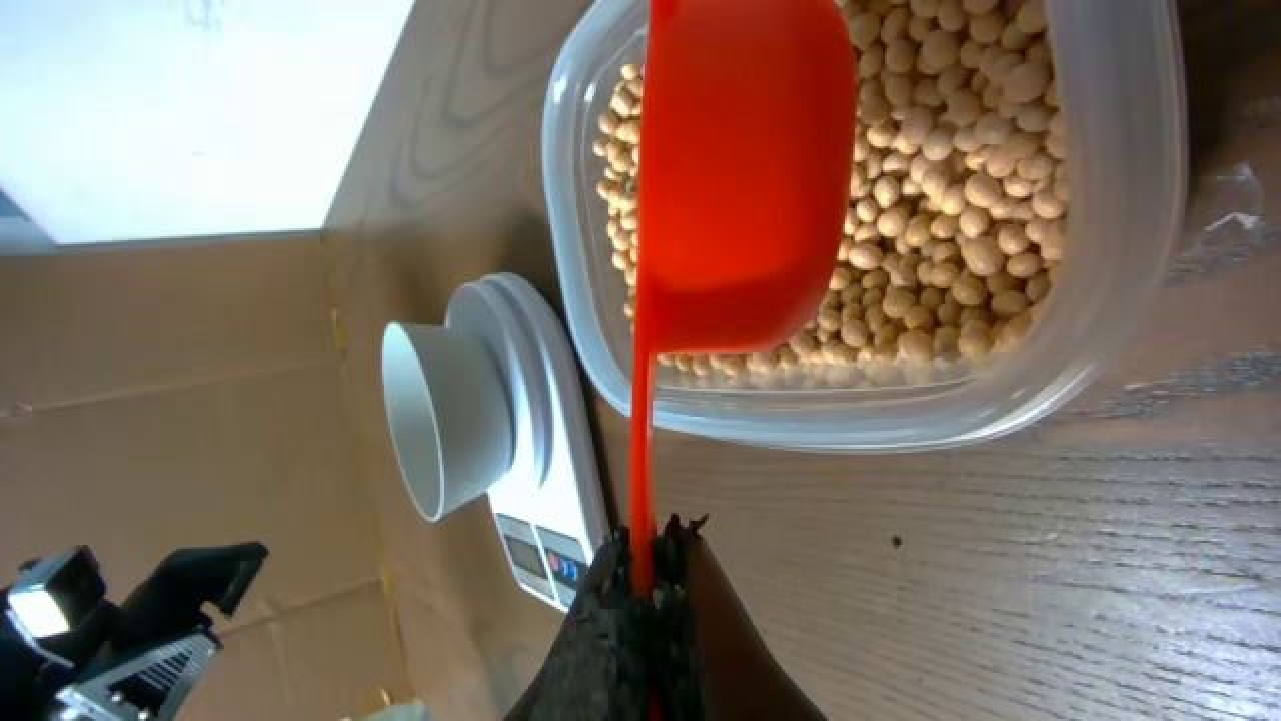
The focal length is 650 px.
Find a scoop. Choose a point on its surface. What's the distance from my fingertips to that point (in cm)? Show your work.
Where the fingertips would meet: pixel (632, 595), depth: about 9.5 cm
Scoop: pixel (749, 59), depth: about 8.9 cm
Ahead = object depth - fingertip depth = 8.9 - 9.5 = -0.6 cm
Right of the fingertips: about 1.6 cm
Down from the fingertips: about -7.6 cm
Distance = sqrt(ahead^2 + right^2 + down^2) = sqrt((-0.6)^2 + 1.6^2 + (-7.6)^2) = 7.8 cm
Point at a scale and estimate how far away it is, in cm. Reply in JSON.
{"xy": [545, 497], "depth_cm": 39.5}
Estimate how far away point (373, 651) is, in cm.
110.4
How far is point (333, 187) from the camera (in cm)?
90.9
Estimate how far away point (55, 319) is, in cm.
92.6
